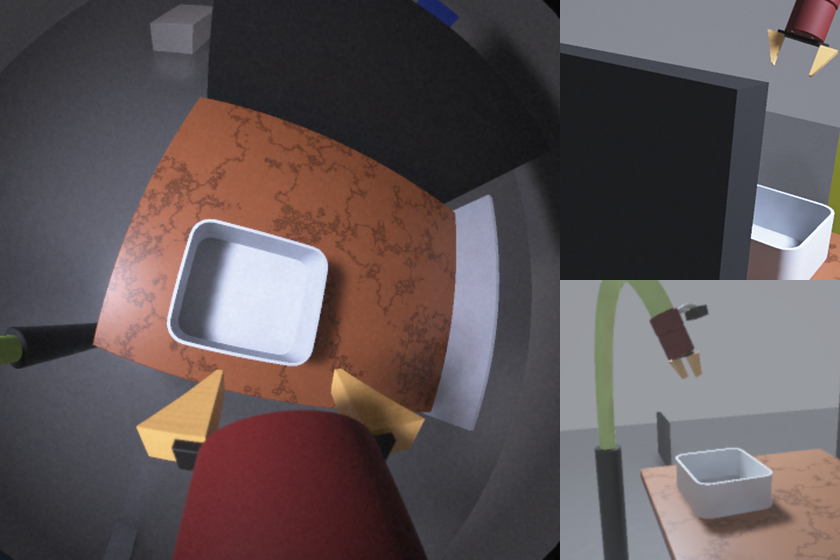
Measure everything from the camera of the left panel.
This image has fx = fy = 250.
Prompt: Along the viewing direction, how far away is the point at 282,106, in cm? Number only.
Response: 55

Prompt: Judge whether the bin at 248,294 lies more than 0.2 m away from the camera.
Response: yes

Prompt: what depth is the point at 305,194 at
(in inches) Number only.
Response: 20

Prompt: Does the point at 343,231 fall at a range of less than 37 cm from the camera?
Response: no

